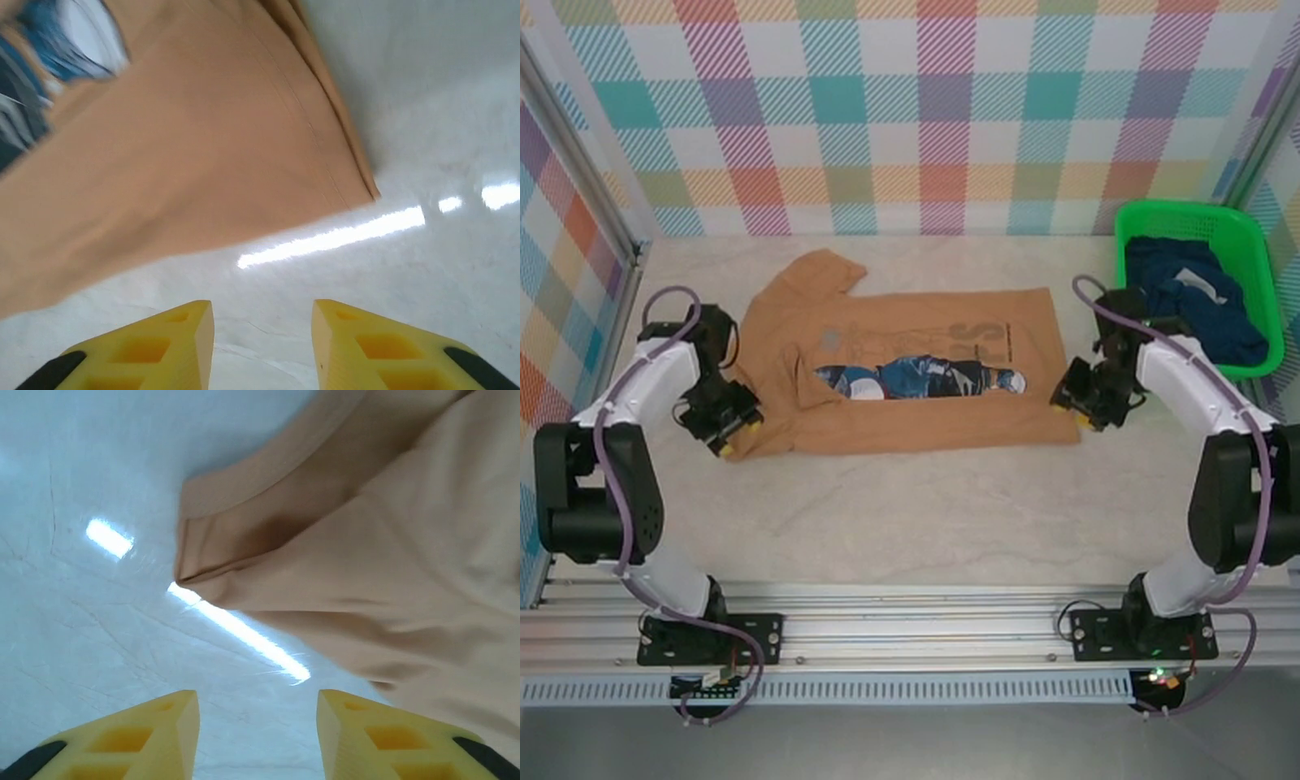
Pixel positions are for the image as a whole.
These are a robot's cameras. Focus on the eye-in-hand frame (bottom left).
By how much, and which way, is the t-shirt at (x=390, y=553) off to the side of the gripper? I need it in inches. Roughly 2.0 in to the right.
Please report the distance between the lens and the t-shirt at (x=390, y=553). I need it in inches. That's 4.9 in.
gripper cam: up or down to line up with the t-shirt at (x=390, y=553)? Looks like up.
